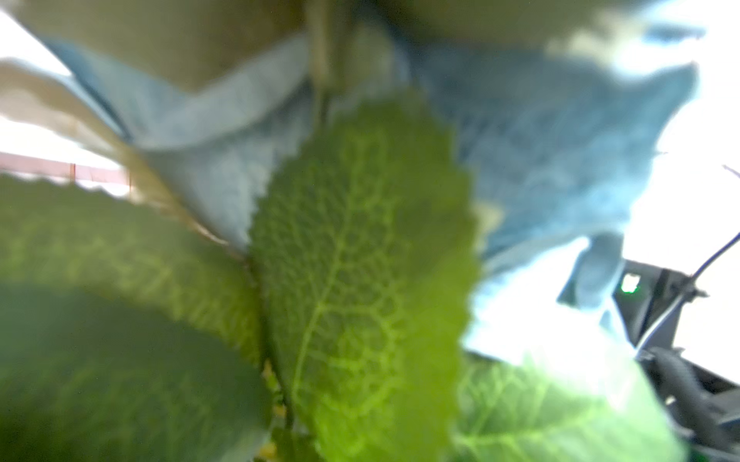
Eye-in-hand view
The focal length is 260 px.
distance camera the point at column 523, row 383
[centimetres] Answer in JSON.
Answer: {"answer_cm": 6.3}
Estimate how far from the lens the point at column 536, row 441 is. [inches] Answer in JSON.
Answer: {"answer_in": 2.4}
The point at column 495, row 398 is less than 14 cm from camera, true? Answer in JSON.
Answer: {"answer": true}
